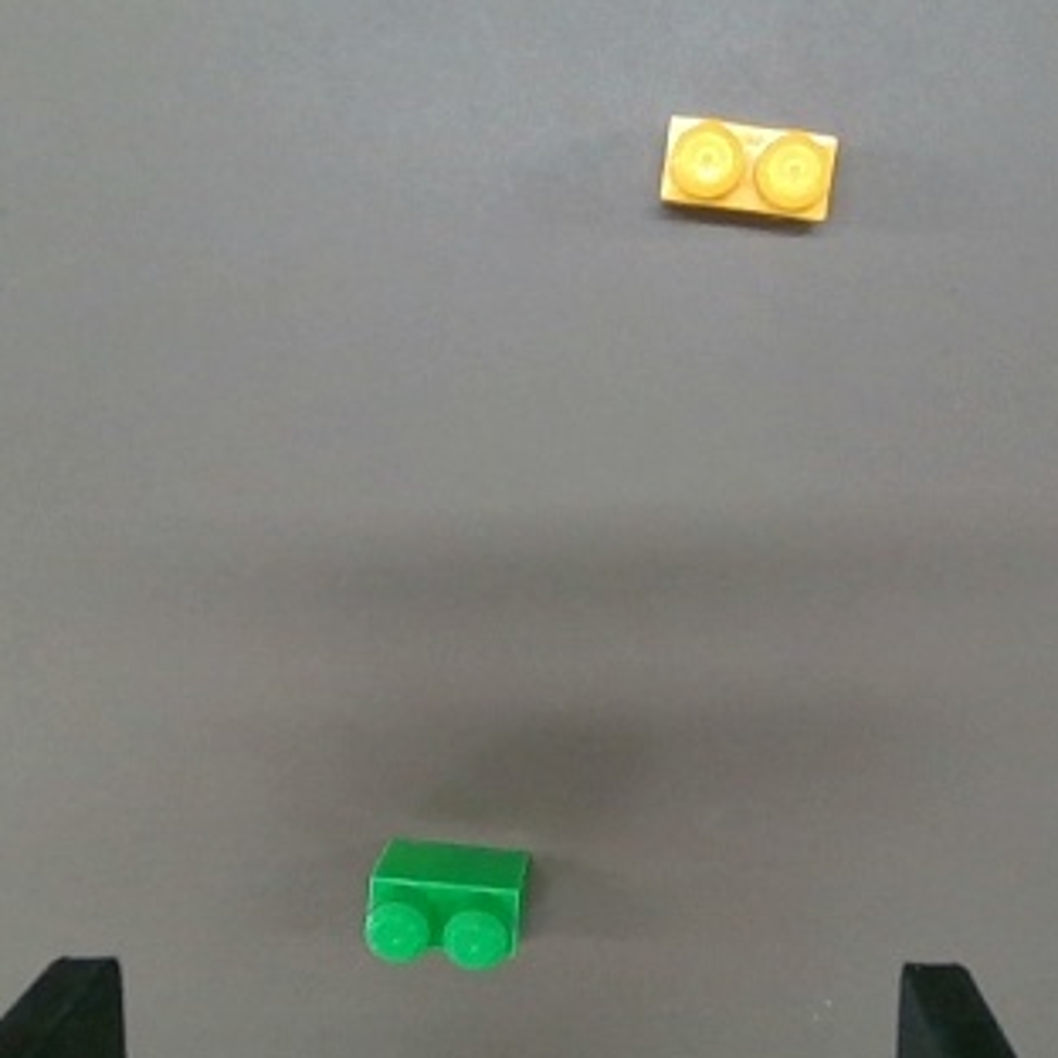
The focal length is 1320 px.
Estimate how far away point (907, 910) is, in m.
0.578
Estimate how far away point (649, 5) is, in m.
0.514
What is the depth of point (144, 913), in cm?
59.3
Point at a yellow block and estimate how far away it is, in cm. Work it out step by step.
Position in the image: (730, 167)
Edges: (667, 159), (829, 181)
Size in the image = √((829 - 667)² + (181 - 159)²) = 163 px
True size ≈ 5.9 cm
Distance from the camera = focal length · true size / size in the image = 1320 · 5.9 / 163 = 47.8 cm
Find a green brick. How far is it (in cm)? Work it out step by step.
Position in the image: (449, 896)
Edges: (367, 897), (519, 912)
Size in the image = √((519 - 367)² + (912 - 897)²) = 153 px
True size ≈ 6.3 cm
Distance from the camera = focal length · true size / size in the image = 1320 · 6.3 / 153 = 54.4 cm
